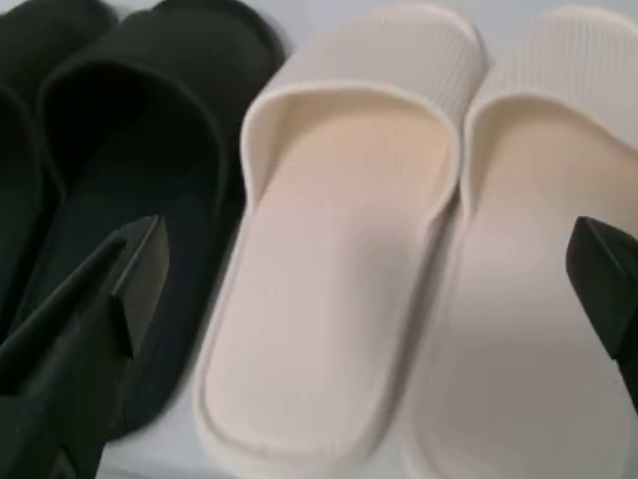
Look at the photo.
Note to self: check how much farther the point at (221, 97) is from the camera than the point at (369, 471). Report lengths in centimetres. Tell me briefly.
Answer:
Depth-wise, the point at (221, 97) exceeds the point at (369, 471) by 4.7 centimetres.
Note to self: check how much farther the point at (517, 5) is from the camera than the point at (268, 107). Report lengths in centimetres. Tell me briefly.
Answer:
Depth-wise, the point at (517, 5) exceeds the point at (268, 107) by 8.5 centimetres.
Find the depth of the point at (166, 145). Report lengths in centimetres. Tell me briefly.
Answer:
The camera sees the point at (166, 145) at a depth of 27.9 centimetres.
